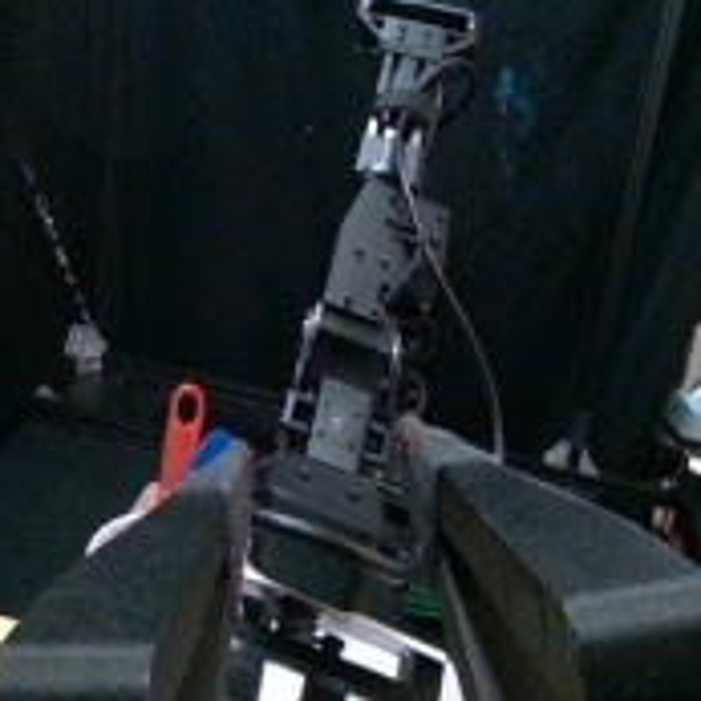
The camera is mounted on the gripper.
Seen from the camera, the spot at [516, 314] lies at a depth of 89.8 cm.
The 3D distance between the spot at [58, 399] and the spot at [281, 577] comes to 64.4 cm.
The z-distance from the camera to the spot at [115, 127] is 89.6 cm.
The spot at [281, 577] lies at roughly 25.7 cm from the camera.
